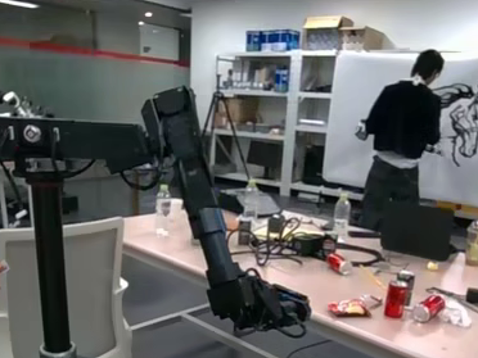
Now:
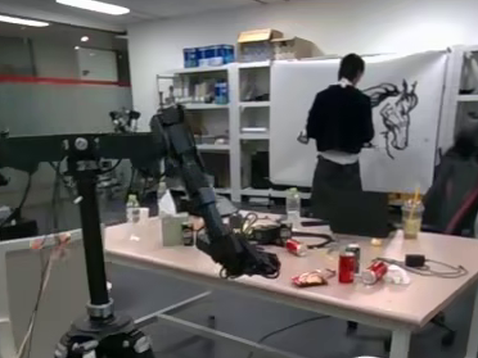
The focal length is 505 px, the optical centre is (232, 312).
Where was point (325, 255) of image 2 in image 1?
[372, 277]
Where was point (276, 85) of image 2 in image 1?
[340, 76]
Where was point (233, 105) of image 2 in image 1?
[292, 95]
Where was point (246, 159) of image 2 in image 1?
[300, 152]
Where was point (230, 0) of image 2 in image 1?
out of view
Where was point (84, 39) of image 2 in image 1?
[148, 14]
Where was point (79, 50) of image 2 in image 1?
[142, 26]
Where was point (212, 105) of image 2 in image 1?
[270, 93]
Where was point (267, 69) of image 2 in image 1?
[333, 59]
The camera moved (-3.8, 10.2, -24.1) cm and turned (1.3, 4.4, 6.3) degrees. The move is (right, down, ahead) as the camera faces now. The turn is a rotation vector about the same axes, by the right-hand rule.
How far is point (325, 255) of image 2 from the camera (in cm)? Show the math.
Same point in image 1: (372, 277)
Lens distortion: small
With the camera's turn undone = (372, 277) rotated by (-1.3, -4.4, -6.3) degrees = (327, 276)
Shift in y = 276 - 255 = 21 px
Pixels from centre = 276 - 312 = -36 px
Depth = (focal length × move down - pixels from centre × move ahead) / shift = (505 × 10.2 - (-36) × (-24.1)) / 21 = (5151 - 867.6) / 21 = 4283.4 / 21 = 204.0 cm
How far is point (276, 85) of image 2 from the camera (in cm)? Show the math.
Same point in image 1: (340, 76)
Lens distortion: small
With the camera's turn undone = (340, 76) rotated by (-1.3, -4.4, -6.3) degrees = (274, 84)
Shift in x = 274 - 276 = -2 px, too small to triangulate
Depth ≈ 613.5 cm
